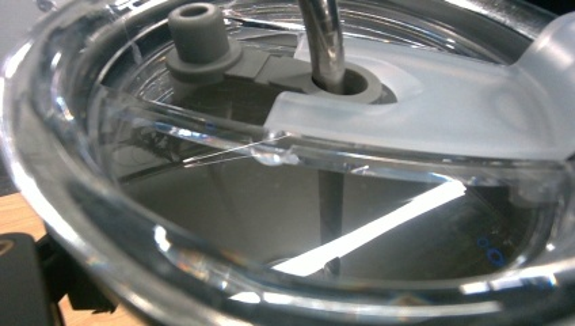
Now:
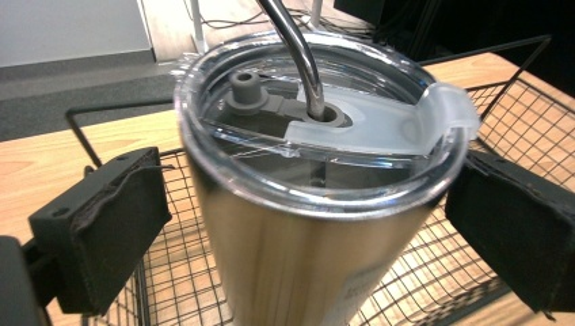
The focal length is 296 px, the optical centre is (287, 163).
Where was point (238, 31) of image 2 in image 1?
hidden
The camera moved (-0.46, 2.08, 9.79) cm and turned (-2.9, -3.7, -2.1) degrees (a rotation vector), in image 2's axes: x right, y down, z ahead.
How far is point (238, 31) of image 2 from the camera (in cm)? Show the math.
Match in image 1: hidden, so can't triangulate
Estimated depth ≈ 184.8 cm
